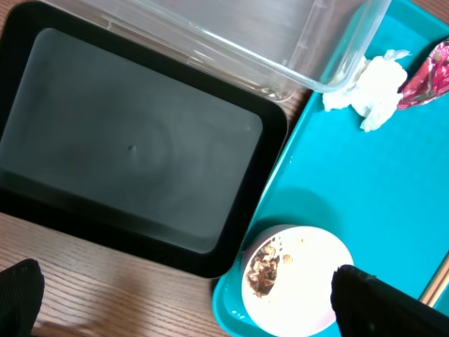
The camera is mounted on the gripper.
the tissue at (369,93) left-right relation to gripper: Right.
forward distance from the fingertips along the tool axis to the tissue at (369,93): 24.6 cm.
